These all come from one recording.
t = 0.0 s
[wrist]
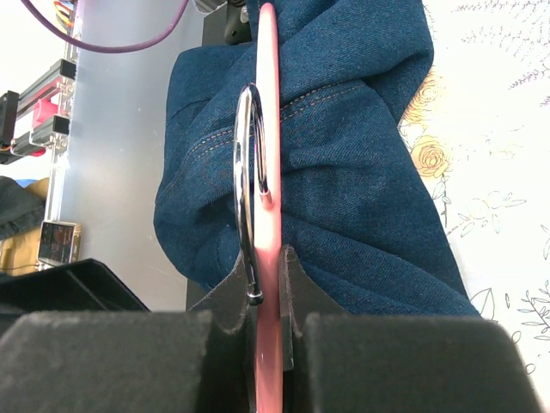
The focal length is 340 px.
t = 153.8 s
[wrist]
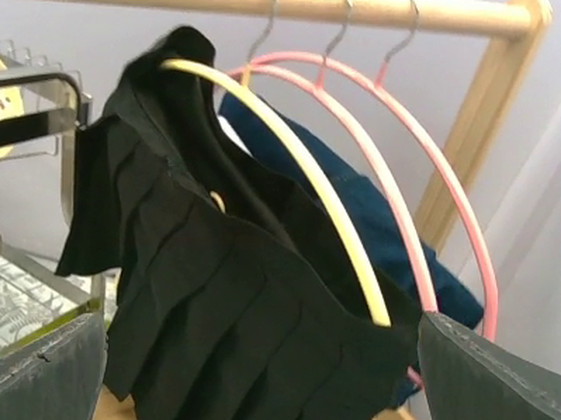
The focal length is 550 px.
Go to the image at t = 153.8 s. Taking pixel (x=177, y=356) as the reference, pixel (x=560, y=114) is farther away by 20 cm.
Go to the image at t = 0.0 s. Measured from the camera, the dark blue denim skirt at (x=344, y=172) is 18 cm away.
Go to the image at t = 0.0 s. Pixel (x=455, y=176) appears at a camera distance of 20 cm.
